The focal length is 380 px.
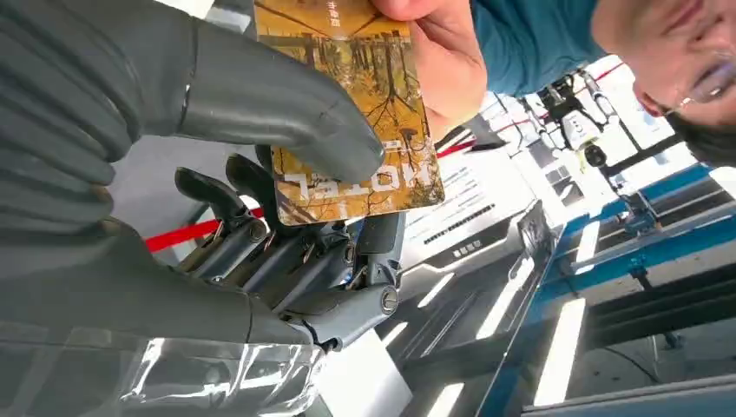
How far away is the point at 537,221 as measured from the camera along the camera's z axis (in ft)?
15.858

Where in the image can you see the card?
(356, 104)

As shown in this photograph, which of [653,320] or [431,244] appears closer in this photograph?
[653,320]

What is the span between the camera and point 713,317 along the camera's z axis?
2.543 m

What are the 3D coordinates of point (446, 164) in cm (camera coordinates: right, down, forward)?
(136.3, -82.4, 659.2)

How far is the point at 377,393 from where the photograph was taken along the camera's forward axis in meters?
3.449

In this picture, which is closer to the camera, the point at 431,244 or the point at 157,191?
the point at 157,191

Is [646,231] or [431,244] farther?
[431,244]

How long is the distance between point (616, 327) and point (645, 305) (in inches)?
10.94

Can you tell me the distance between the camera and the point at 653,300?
9.278ft

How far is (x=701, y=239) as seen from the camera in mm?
3009

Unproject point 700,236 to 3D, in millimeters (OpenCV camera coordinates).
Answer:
(2694, 204, 3014)

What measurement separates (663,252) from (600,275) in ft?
1.810

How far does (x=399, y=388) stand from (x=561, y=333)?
1.639 metres

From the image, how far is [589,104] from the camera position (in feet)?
11.881

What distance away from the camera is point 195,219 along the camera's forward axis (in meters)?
3.487

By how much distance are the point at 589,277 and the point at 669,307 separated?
2.780 ft

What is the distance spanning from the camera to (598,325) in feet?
9.678
